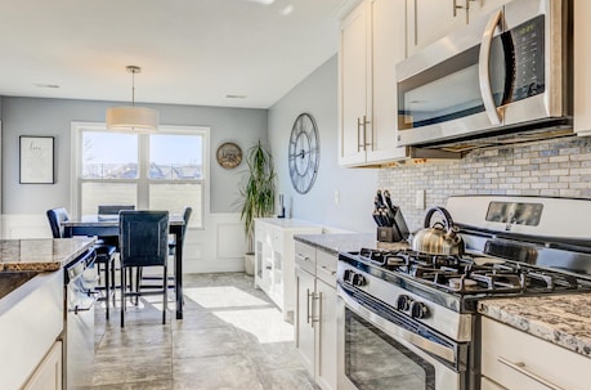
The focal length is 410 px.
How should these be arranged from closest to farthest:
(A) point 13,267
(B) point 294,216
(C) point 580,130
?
(C) point 580,130 → (A) point 13,267 → (B) point 294,216

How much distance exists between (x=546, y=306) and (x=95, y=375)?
2.59 meters

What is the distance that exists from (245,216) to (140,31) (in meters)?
3.28

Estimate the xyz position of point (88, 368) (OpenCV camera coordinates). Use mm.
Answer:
(-1170, 978, 2226)

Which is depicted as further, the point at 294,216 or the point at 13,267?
the point at 294,216

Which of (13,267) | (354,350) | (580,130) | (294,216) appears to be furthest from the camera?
(294,216)

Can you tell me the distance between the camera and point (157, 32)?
3.06m

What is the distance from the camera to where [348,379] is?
6.37 feet

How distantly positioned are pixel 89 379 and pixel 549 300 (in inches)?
90.9

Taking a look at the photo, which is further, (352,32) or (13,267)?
(352,32)

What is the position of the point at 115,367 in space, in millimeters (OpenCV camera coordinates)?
(-1229, 1172, 2703)

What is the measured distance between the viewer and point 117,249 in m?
4.00

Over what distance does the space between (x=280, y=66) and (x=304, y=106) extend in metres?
0.63

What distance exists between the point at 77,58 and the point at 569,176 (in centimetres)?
379

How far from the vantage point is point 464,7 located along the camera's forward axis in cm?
166

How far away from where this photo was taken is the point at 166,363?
2.80m

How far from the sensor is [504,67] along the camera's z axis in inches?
56.2

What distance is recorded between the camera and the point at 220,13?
275cm

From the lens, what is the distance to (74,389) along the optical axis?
1944 mm

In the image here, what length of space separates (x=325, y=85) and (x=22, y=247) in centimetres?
290

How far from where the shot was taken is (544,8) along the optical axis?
4.21 feet

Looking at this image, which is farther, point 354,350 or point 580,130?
point 354,350

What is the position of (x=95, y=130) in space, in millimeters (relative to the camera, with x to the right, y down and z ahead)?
(-2726, -878, 5387)
